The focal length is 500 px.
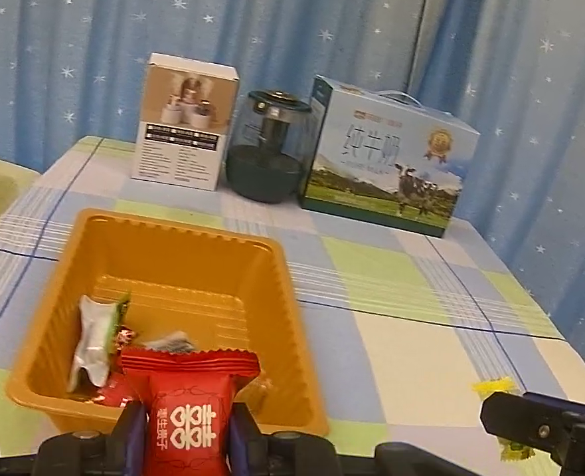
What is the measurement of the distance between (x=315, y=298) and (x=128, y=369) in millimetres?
439

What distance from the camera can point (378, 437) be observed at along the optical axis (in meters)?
0.41

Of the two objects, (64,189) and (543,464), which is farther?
(64,189)

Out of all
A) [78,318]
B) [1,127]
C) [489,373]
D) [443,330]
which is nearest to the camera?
[78,318]

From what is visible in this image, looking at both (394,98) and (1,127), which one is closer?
(394,98)

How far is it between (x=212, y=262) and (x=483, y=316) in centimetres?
40.0

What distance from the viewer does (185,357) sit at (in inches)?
5.95

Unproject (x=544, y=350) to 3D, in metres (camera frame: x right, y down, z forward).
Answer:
(0.371, 0.147, 0.640)

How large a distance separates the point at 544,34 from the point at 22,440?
110.3cm

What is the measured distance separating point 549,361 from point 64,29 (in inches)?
46.04

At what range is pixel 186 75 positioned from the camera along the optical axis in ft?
2.25

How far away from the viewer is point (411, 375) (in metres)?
0.51

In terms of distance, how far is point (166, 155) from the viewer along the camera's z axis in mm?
734

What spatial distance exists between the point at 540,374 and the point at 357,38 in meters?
0.69

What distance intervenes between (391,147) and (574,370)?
1.457 feet

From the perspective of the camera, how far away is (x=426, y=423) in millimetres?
448

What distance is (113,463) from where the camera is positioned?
3.41 inches

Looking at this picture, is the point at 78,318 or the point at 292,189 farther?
the point at 292,189

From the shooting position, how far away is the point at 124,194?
683mm

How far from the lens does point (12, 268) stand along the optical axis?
1.517ft

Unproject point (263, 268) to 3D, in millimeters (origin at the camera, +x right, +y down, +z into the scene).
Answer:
(-30, 32, 518)

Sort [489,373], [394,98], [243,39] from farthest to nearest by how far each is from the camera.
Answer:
[243,39] → [394,98] → [489,373]

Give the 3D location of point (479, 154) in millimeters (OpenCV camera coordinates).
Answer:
(409, -184, 1018)
